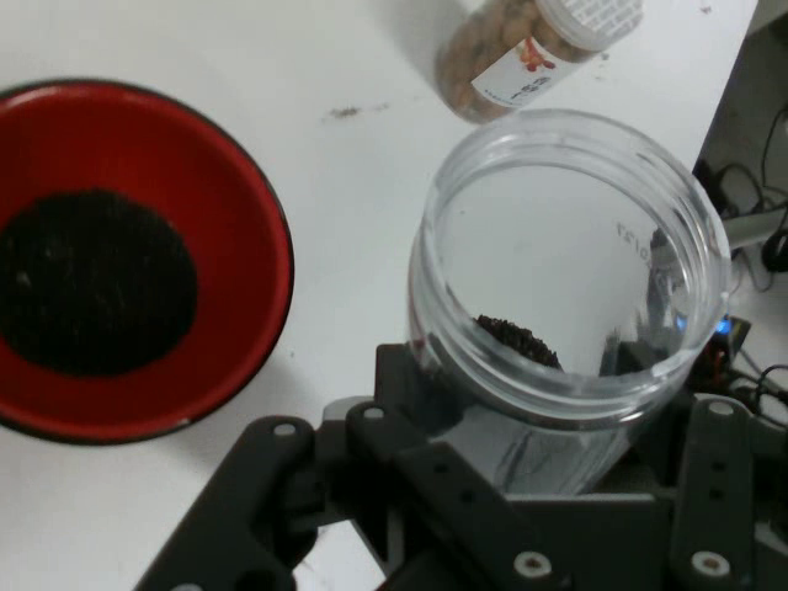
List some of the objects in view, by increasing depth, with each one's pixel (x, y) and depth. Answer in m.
- black granules: [94, 282]; 0.346 m
- red bowl: [149, 148]; 0.350 m
- jar of nuts: [507, 53]; 0.418 m

